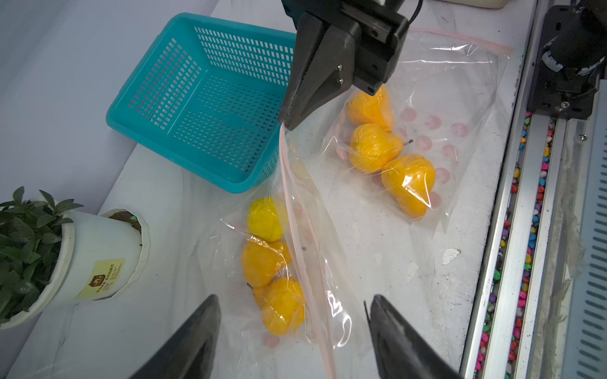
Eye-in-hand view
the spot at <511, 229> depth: 30.0cm.
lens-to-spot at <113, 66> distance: 45.8cm.
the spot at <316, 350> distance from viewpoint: 31.1cm.
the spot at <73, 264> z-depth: 30.3cm.
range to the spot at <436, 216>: 32.3cm.
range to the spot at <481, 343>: 27.6cm.
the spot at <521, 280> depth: 28.3cm.
